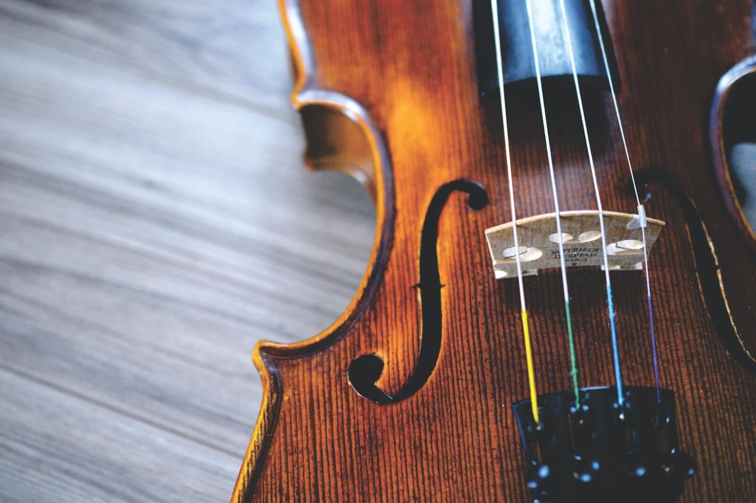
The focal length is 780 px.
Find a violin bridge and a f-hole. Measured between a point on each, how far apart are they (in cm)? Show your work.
Violin bridge: pixel (573, 242), depth ≈ 18.6 cm
F-hole: pixel (429, 304), depth ≈ 19.4 cm
Gap across the image ≈ 3.7 cm
Depth gap = 19.4 - 18.6 = 0.8 cm
Straight-line distance = √(gap across the image² + depth gap²) = √(3.7² + 0.8²) = 3.8 cm
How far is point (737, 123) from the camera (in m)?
0.24
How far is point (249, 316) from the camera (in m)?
0.26
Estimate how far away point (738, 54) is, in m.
0.23
